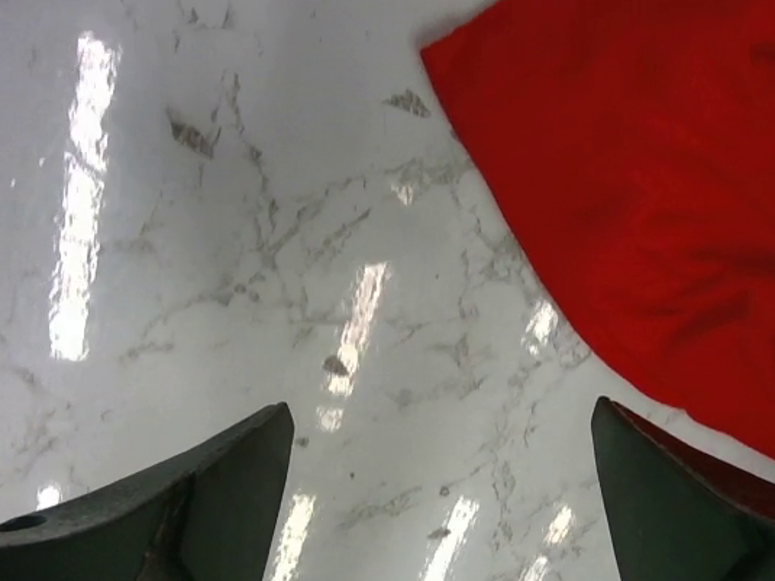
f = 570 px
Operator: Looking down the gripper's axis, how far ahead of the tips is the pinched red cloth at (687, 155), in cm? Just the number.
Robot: 10.8
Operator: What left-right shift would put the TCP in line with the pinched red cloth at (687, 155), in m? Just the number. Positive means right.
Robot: +0.092
